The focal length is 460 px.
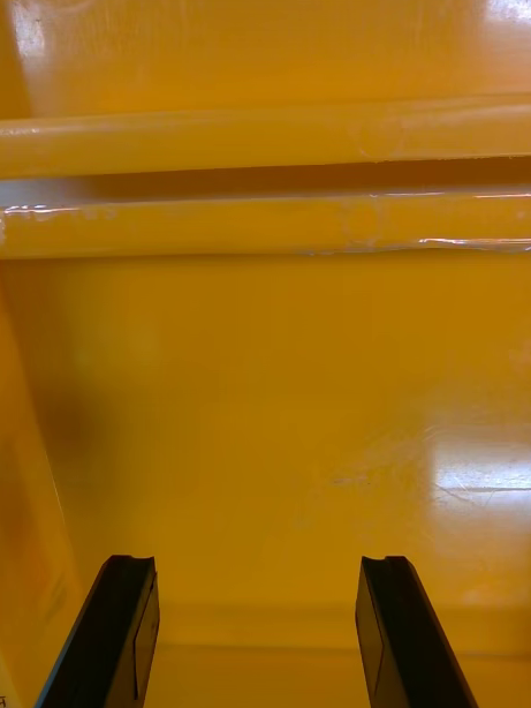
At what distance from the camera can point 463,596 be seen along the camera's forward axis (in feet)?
0.887

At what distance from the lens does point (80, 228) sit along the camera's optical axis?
0.423 feet

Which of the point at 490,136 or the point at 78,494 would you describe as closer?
the point at 490,136

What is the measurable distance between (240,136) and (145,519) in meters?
0.214

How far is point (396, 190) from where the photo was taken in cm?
12.4

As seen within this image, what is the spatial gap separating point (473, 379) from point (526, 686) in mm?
208

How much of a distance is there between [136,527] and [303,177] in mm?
218

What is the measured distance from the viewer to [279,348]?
8.36 inches

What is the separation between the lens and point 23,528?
226 millimetres

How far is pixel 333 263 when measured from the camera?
19.6 centimetres

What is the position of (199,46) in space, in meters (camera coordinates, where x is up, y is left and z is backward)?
(0.114, 0.024, -0.165)

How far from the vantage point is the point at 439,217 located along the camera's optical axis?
0.407 feet

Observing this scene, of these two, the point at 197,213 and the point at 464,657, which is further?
the point at 464,657

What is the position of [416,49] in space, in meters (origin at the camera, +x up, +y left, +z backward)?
(0.111, -0.055, -0.164)

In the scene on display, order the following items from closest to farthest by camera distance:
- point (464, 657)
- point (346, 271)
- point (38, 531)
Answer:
point (346, 271) < point (38, 531) < point (464, 657)

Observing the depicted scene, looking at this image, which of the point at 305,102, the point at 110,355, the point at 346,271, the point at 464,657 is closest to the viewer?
the point at 305,102

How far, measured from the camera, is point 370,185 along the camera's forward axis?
4.93 inches

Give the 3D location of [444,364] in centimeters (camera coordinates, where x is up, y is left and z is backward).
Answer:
(-0.5, -8.3, -21.2)

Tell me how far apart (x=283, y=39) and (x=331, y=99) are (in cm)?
2.7

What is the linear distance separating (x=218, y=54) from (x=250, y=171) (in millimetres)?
75

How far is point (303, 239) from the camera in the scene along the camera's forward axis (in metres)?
0.128

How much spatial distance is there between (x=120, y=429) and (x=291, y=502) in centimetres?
9.9
